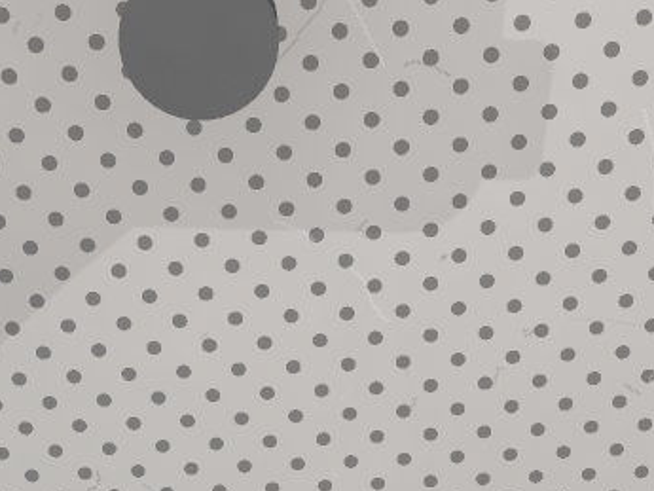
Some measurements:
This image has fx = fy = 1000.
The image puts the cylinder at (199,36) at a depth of 22 cm.
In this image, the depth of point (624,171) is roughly 27 cm.
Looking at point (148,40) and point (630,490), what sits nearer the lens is point (148,40).
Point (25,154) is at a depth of 26 cm.
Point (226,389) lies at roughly 28 cm from the camera.
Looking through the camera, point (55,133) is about 26 cm away.
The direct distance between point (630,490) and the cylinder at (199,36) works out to 19 cm.
